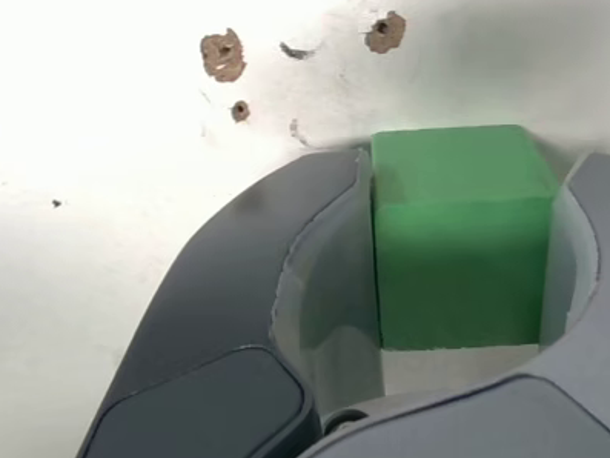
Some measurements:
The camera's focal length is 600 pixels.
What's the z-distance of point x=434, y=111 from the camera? Point x=434, y=111 sits 147 mm from the camera.
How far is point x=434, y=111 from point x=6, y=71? Measured point to point, point x=434, y=111 and point x=6, y=71 are 105 mm apart.
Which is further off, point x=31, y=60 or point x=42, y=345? Comparing point x=42, y=345 and point x=31, y=60, the more distant object is point x=42, y=345.
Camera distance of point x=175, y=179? From where the picture was taken, point x=175, y=179 is about 163 mm away.
